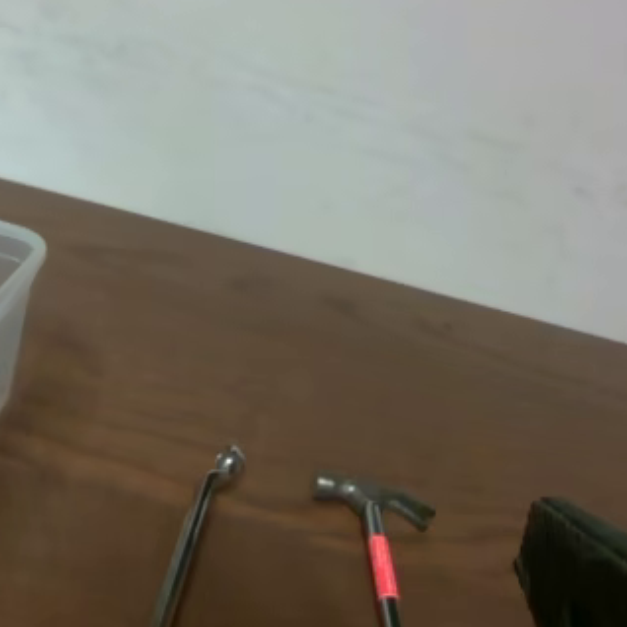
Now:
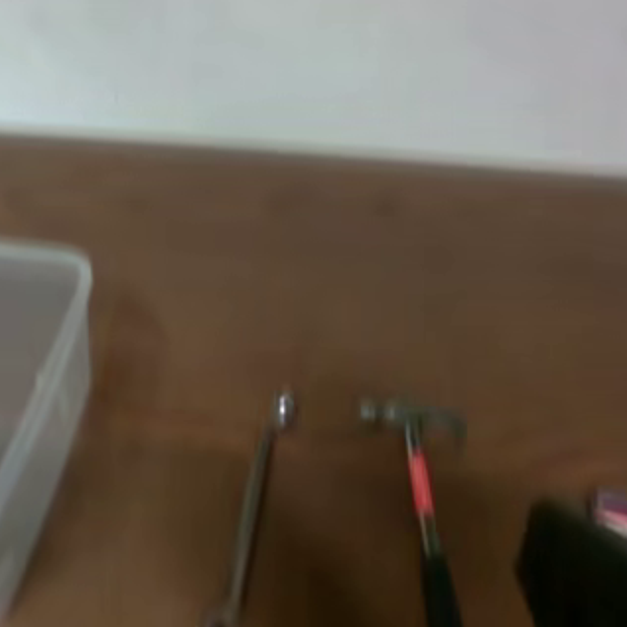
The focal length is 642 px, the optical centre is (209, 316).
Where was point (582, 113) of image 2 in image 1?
[530, 257]
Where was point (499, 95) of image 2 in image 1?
[457, 225]
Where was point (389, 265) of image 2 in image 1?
[345, 355]
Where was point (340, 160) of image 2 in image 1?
[299, 263]
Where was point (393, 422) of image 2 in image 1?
[351, 497]
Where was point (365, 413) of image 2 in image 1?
[323, 482]
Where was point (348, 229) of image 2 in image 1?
[304, 318]
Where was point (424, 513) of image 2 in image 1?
[388, 599]
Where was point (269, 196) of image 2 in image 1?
[227, 276]
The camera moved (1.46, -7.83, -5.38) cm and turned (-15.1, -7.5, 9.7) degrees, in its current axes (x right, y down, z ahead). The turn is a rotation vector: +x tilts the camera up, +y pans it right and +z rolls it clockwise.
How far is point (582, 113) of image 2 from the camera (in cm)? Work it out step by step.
Same point in image 1: (530, 257)
Lens distortion: small
With the camera's turn undone = (530, 257) rotated by (15.1, 7.5, -9.7) degrees = (641, -6)
Shift in y = -6 - 113 = -119 px
Pixels from centre = -6 - 316 = -322 px
Depth = (focal length * move down - pixels from centre * move ahead) / shift = (642 * (-7.83) - (-322) * (-5.38)) / (-119) = (-5026.86 - 1732.36) / (-119) = -6759.22 / (-119) = 56.8 cm
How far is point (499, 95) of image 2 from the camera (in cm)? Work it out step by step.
Same point in image 1: (457, 225)
Lens distortion: small
With the camera's turn undone = (457, 225) rotated by (15.1, 7.5, -9.7) degrees = (549, -27)
Shift in y = -27 - 95 = -122 px
Pixels from centre = -27 - 316 = -343 px
Depth = (focal length * move down - pixels from centre * move ahead) / shift = (642 * (-7.83) - (-343) * (-5.38)) / (-122) = (-5026.86 - 1845.34) / (-122) = -6872.2 / (-122) = 56.3 cm
